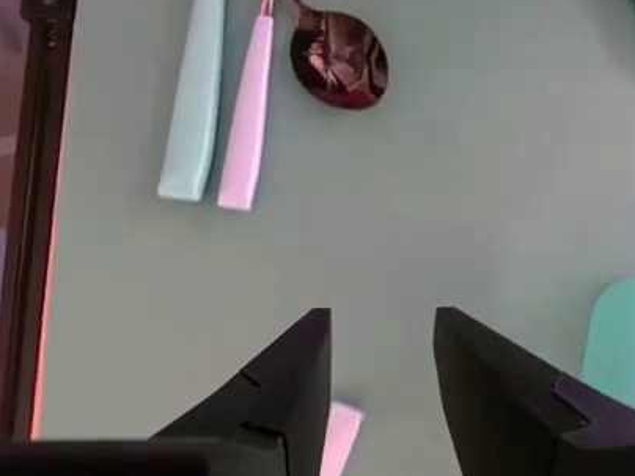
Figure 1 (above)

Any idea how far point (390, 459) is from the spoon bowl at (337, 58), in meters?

0.174 m.

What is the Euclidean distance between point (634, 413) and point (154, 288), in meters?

0.203 m.

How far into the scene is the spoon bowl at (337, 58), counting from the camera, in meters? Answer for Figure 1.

0.225 m.

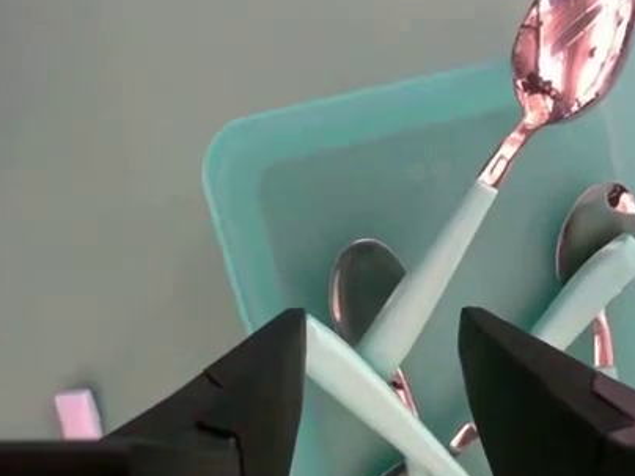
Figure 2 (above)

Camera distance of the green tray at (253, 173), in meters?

0.233 m.

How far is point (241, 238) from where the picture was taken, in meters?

0.234 m.

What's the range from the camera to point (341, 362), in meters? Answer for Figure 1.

0.221 m.

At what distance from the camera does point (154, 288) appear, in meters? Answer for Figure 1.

0.231 m.

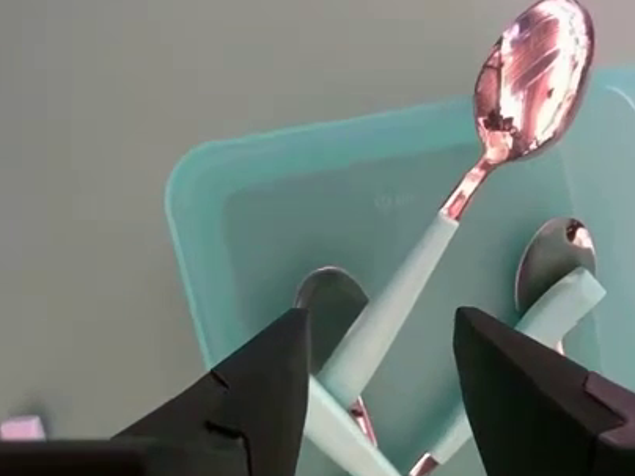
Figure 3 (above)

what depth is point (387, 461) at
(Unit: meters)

0.212 m.

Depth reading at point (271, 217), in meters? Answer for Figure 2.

0.233 m.

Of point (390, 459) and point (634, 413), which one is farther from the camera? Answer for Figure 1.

Point (390, 459).

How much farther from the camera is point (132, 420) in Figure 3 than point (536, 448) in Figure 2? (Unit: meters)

0.157 m.

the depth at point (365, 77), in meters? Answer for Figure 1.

0.223 m.

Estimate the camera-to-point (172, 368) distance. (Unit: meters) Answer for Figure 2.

0.237 m.

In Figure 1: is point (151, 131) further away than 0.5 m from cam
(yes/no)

No.

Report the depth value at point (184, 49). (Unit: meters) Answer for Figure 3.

0.233 m.

